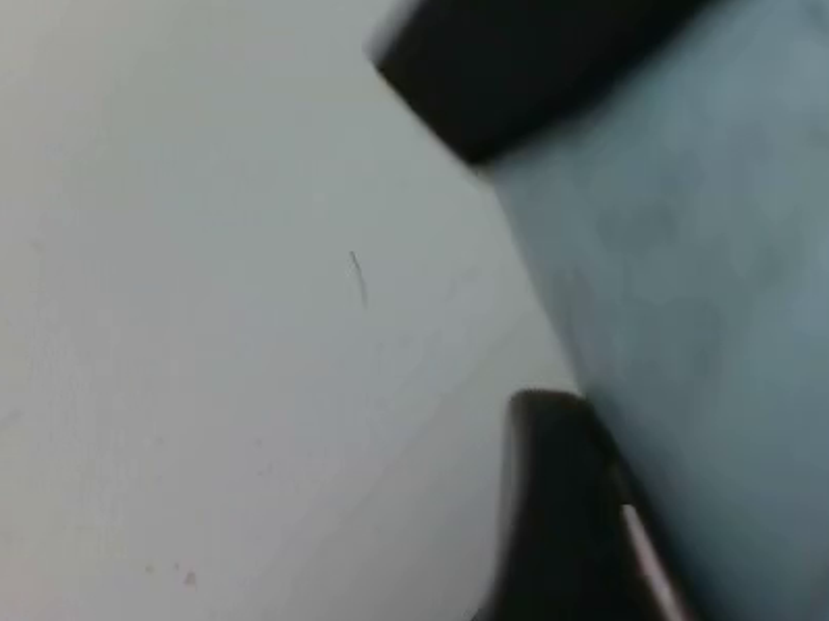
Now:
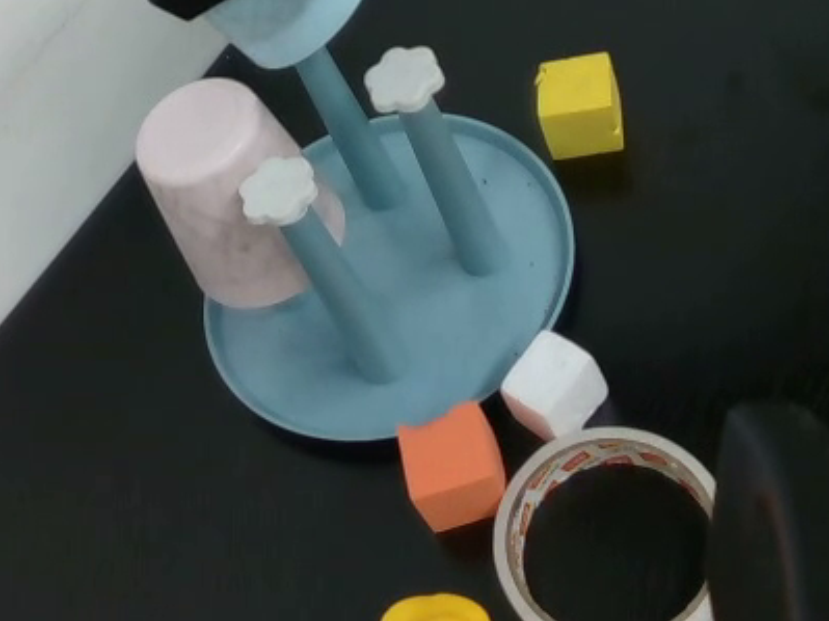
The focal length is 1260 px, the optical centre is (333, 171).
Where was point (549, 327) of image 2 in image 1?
out of view
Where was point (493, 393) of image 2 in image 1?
out of view
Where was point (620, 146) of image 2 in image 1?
out of view
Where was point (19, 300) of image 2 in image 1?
out of view
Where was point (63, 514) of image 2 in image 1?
out of view
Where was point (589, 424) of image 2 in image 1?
out of view
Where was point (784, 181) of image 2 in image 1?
out of view
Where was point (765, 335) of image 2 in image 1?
out of view
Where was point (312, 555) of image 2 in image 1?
out of view
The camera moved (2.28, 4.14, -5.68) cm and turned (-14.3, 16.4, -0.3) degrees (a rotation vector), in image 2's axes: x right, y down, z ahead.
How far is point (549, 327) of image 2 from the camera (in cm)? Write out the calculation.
Match in image 1: out of view, so can't triangulate
Depth ≈ 57.8 cm
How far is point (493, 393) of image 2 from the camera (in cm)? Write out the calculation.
Match in image 1: out of view, so can't triangulate
Depth ≈ 57.1 cm
